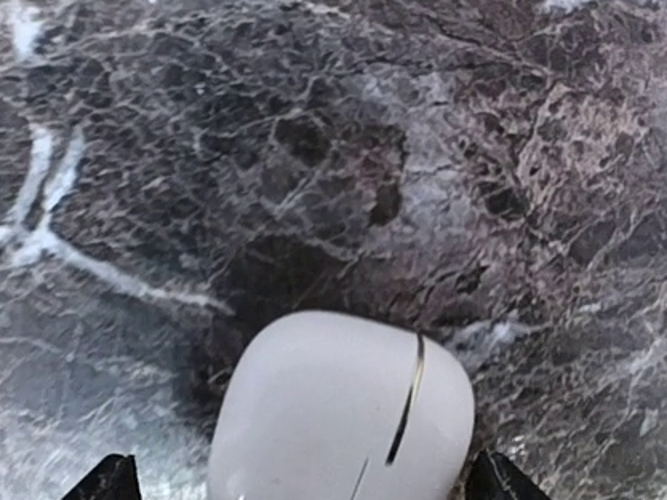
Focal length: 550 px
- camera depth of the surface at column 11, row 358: 11 centimeters
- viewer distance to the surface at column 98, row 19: 10 centimeters
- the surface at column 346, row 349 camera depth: 9 centimeters
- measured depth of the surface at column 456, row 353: 11 centimeters
